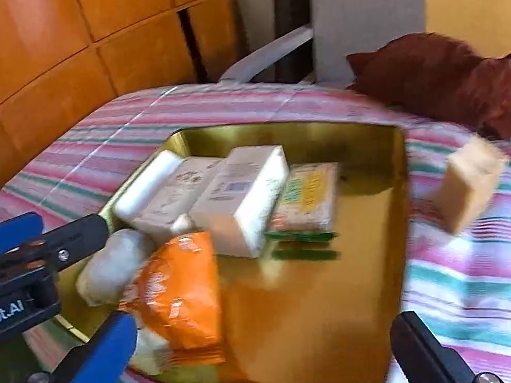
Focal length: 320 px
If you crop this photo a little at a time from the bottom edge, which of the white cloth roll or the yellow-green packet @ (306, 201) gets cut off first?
The white cloth roll.
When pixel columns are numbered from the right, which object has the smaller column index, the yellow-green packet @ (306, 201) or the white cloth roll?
The yellow-green packet.
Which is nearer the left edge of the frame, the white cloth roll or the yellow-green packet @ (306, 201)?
The white cloth roll.
